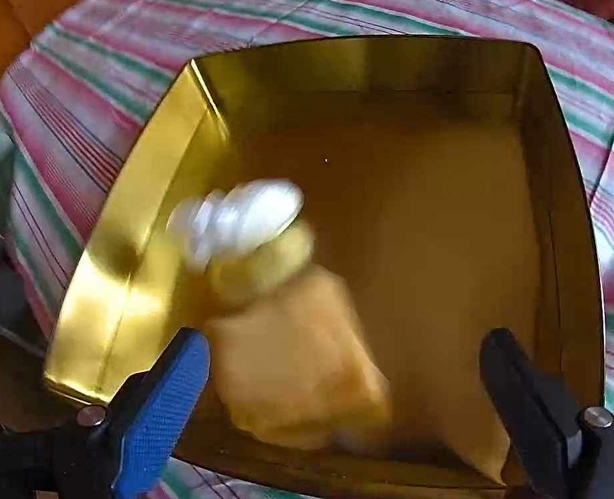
the shallow gold metal tray seen at (x=559, y=180) distance to camera ... 0.198 m.
the surface at (x=280, y=156) behind the surface at (x=190, y=494) (depth) ... 0.098 m.
the shallow gold metal tray seen at (x=559, y=180) ↔ the surface at (x=397, y=432) distance ... 0.164 m.
